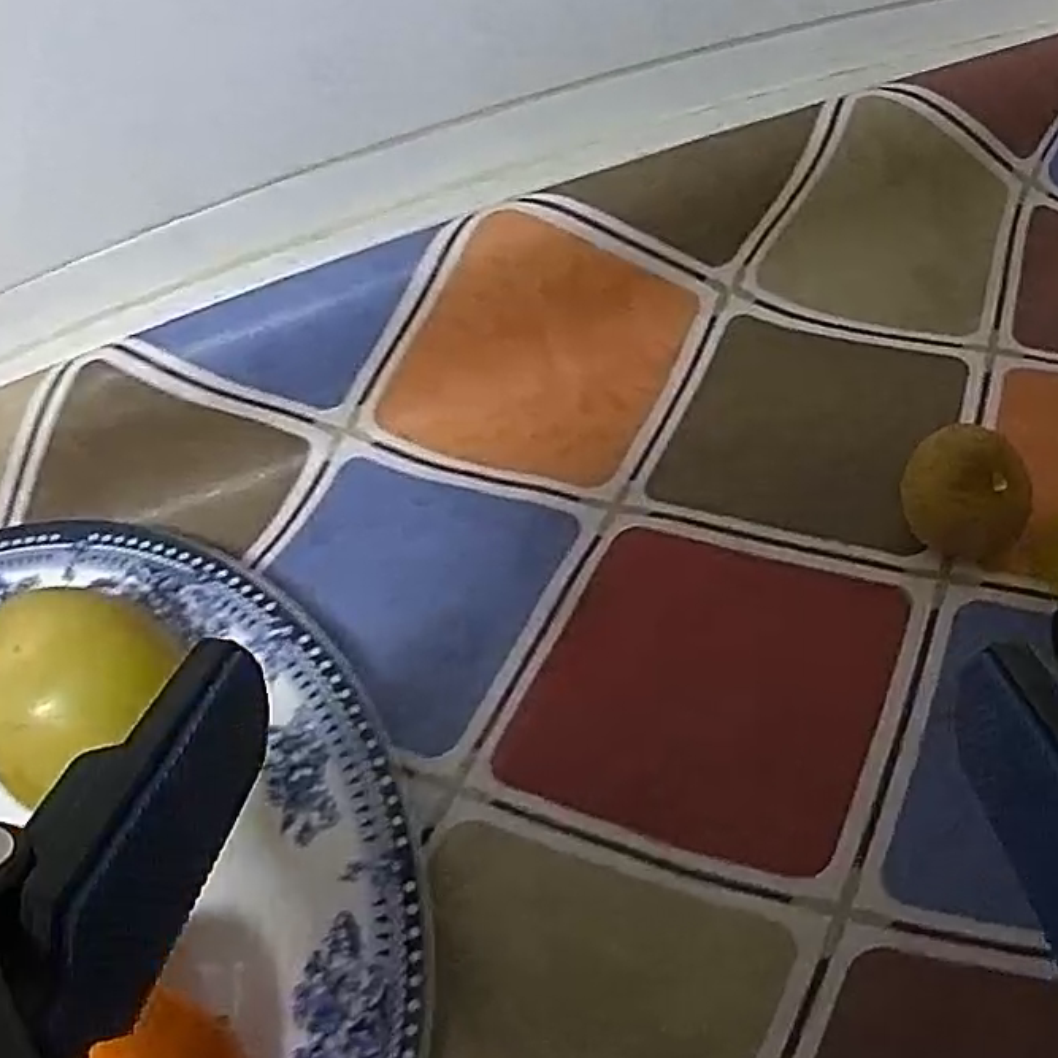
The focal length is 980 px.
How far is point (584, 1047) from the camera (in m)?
0.134
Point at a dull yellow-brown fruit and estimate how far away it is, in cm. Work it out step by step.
Location: (968, 495)
Edges: (953, 558), (979, 427)
Size in pixels = sqrt((979 - 953)^2 + (558 - 427)^2) = 134 px
Real size ≈ 2.8 cm
Distance = focal length * real size / size in pixels = 980 * 2.8 / 134 = 20.5 cm
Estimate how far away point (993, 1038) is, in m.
0.124
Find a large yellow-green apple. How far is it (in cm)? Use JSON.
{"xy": [69, 667], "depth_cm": 15.2}
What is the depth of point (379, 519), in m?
0.230
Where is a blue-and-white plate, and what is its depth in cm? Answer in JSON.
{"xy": [306, 931], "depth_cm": 14.5}
